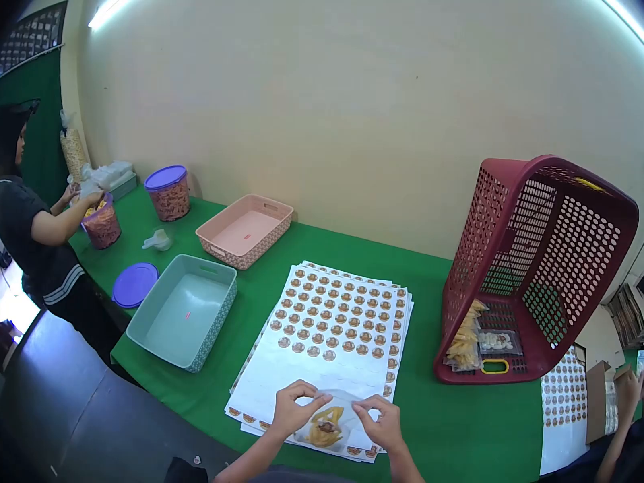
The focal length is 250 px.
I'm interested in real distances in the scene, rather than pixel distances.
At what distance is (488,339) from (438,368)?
0.198 meters

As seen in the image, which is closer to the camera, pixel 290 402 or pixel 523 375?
pixel 290 402

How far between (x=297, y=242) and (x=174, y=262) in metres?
0.425

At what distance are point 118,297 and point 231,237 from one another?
0.485 metres

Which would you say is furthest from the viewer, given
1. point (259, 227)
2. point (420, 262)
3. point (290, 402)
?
point (259, 227)

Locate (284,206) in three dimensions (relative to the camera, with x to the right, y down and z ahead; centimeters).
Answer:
(-14.4, -13.2, 93.2)

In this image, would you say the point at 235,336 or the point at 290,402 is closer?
the point at 290,402

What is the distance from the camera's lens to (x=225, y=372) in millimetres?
501

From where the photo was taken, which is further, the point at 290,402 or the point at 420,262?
the point at 420,262

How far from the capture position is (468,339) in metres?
0.481

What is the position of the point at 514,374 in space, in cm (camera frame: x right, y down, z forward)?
(53.3, 38.1, 45.7)

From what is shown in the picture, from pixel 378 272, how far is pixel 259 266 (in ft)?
1.249

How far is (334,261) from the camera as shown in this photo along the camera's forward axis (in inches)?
32.14

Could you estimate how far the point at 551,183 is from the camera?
462mm

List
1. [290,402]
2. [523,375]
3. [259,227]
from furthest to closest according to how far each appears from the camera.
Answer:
1. [259,227]
2. [523,375]
3. [290,402]

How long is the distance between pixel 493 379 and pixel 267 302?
67.1cm

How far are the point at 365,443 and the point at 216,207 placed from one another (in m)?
1.053

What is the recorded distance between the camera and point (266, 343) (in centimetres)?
57.5

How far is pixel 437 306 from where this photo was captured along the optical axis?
0.668 metres

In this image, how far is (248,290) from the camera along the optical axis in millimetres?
698

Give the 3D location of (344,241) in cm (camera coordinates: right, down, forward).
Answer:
(8.0, 0.0, 87.4)

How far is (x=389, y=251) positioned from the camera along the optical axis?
0.814 meters

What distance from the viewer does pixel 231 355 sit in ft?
1.771
